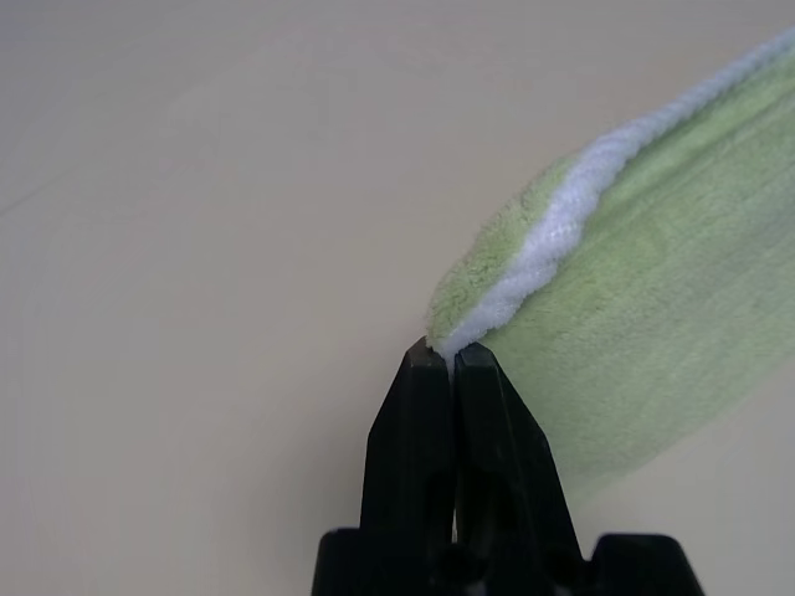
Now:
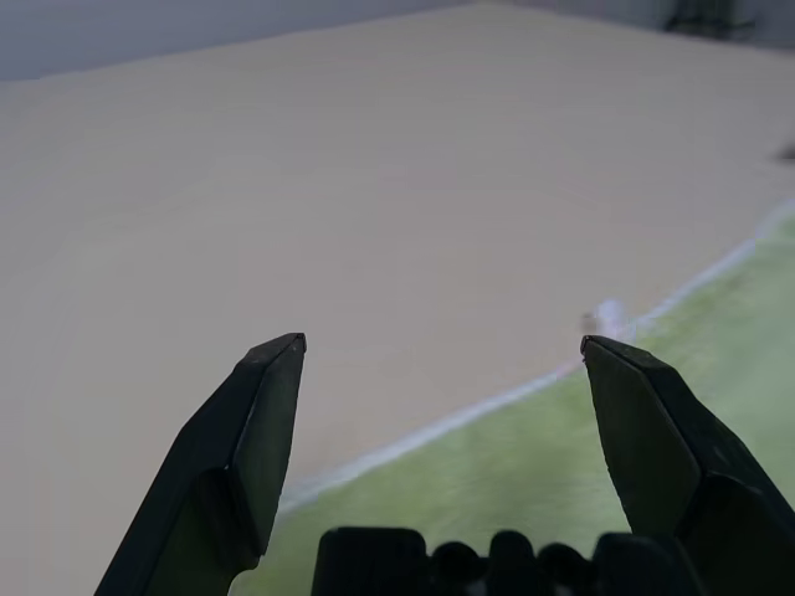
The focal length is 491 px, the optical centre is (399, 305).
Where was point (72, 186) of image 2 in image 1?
[138, 40]
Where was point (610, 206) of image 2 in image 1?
out of view
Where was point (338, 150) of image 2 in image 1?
out of view
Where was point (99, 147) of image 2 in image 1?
out of view
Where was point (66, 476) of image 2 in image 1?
[266, 286]
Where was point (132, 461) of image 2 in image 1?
[313, 267]
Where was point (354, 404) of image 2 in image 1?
[489, 191]
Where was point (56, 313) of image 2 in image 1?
[189, 163]
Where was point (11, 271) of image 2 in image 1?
[130, 134]
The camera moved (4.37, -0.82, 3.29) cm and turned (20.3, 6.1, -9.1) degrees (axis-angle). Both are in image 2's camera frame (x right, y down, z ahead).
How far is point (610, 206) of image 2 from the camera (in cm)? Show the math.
Match in image 1: out of view, so can't triangulate
Depth by eye: about 37.9 cm
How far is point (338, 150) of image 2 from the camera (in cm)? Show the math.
Match in image 1: out of view, so can't triangulate
Depth by eye: about 48.7 cm
